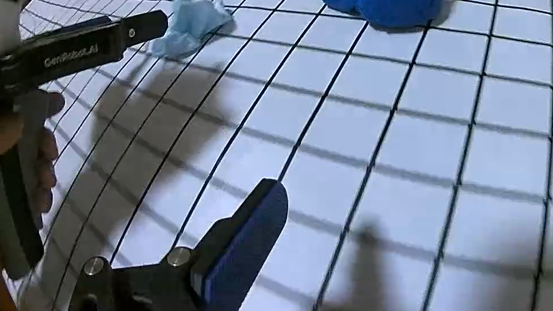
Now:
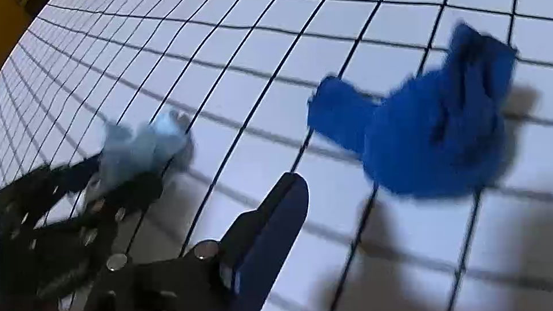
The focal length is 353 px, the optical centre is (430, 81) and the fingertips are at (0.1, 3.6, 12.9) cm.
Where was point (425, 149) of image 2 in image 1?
out of view
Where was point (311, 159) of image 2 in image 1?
[322, 20]
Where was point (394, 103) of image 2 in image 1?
out of view
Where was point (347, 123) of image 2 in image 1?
out of view
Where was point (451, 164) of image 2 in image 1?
out of view
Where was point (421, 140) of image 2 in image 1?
out of view
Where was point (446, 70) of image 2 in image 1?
out of view
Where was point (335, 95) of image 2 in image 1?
out of view
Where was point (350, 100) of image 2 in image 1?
out of view
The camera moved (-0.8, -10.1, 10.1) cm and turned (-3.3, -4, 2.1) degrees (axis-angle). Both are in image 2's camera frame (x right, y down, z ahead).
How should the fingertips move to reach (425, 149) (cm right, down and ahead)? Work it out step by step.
In image 1: out of view, so can't triangulate
Depth ≈ 12.4 cm
Right of the camera = (x − centre x) × depth / focal length = (425 − 430) × 12.4 / 353 = -0.2 cm
Down from the camera = (y − centre y) × depth / focal length = (149 − 81) × 12.4 / 353 = 2.4 cm
Offset = (right, down, depth) − fingertips = (-0.2, 2.4, 12.4) − (0.1, 3.6, 12.9) = (-0.3, -1.2, -0.5) cm
Between the fingers? maybe
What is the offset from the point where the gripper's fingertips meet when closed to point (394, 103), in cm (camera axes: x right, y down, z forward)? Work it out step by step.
In image 1: out of view, so can't triangulate
Depth ≈ 13.3 cm
Right of the camera = (x − centre x) × depth / focal length = (394 − 430) × 13.3 / 353 = -1.4 cm
Down from the camera = (y − centre y) × depth / focal length = (103 − 81) × 13.3 / 353 = 0.8 cm
Offset = (right, down, depth) − fingertips = (-1.4, 0.8, 13.3) − (0.1, 3.6, 12.9) = (-1.5, -2.8, 0.4) cm
Between the fingers? no
